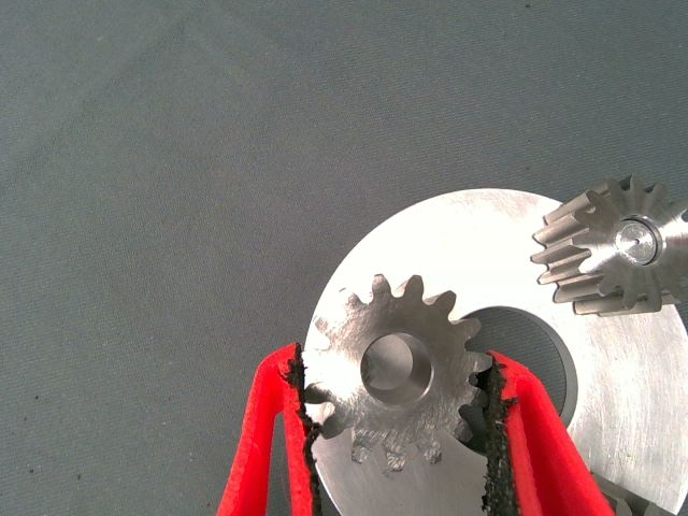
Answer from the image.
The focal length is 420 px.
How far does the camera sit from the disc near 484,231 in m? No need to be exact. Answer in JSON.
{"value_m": 0.15}
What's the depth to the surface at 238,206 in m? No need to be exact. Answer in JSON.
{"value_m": 0.15}
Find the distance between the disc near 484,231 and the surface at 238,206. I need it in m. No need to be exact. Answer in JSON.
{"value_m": 0.09}
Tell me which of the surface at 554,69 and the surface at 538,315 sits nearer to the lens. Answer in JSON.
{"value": "surface at 538,315"}
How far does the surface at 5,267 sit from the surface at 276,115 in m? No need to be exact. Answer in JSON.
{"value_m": 0.11}
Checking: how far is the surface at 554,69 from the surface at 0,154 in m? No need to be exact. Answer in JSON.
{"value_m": 0.22}
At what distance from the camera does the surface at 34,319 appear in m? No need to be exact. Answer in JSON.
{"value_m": 0.14}
